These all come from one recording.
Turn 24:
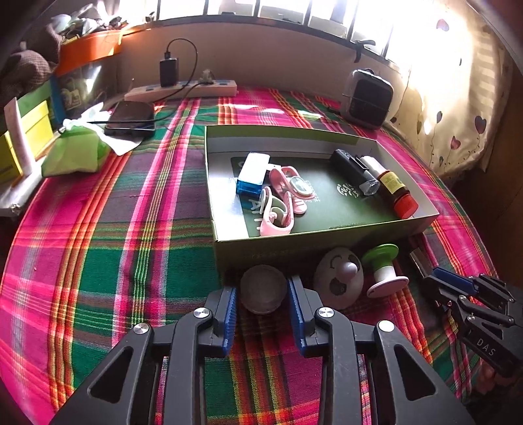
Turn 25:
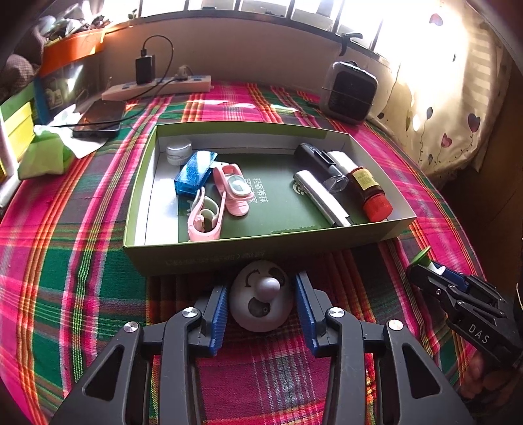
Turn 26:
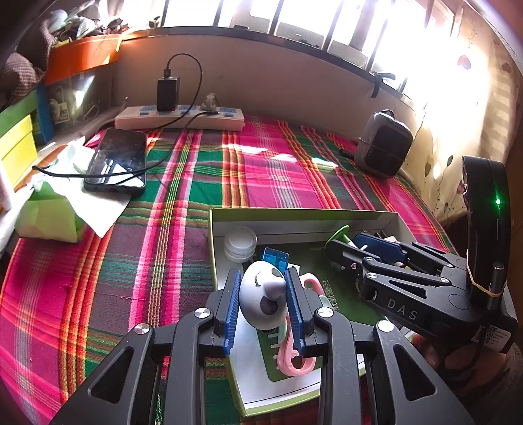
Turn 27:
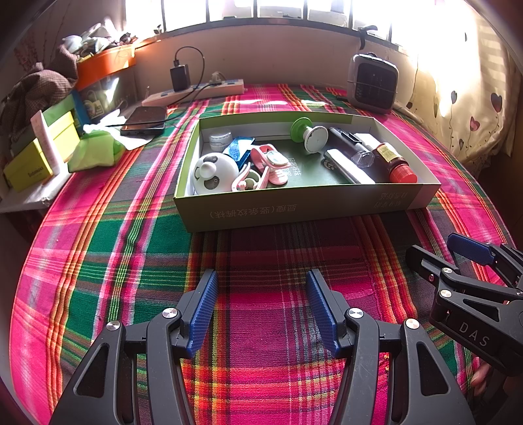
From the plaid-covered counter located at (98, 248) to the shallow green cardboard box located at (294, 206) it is 0.174 m.
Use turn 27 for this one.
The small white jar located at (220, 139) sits 0.207 m from the camera.
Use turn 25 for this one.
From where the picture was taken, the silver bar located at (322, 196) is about 0.176 m away.
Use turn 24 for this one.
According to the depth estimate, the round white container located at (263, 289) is 0.111 m from the camera.
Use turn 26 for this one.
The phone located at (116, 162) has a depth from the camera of 0.187 m.
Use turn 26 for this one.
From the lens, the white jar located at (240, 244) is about 0.159 m away.
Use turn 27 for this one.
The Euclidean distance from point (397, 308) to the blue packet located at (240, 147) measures 0.196 m.
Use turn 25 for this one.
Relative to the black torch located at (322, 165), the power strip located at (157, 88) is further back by 0.116 m.
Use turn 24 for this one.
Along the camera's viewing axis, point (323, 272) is 0.120 m out.
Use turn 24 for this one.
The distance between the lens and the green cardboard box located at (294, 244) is 0.117 m.
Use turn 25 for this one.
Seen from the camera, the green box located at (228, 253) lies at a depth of 0.111 m.
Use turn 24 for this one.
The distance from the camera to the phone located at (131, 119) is 0.216 m.
